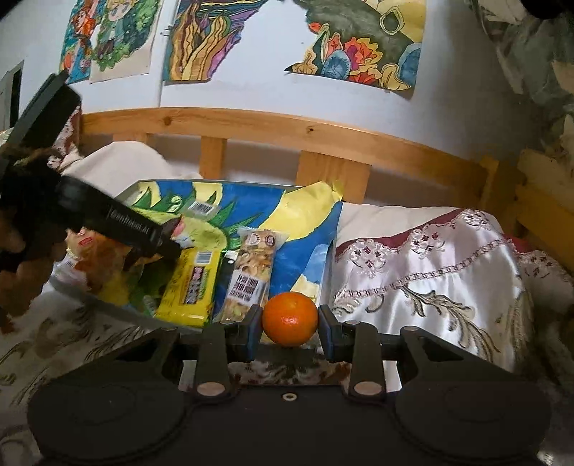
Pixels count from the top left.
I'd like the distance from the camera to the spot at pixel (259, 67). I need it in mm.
Roughly 427 mm from the viewpoint.
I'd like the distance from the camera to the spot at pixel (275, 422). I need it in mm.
Roughly 47 mm from the viewpoint.
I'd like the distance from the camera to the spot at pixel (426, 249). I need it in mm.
Roughly 262 mm from the viewpoint.
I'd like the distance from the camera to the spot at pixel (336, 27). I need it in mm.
Roughly 360 mm from the viewpoint.
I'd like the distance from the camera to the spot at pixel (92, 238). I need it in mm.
Roughly 274 mm from the viewpoint.
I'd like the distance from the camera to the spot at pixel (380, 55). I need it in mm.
Roughly 369 mm from the viewpoint.
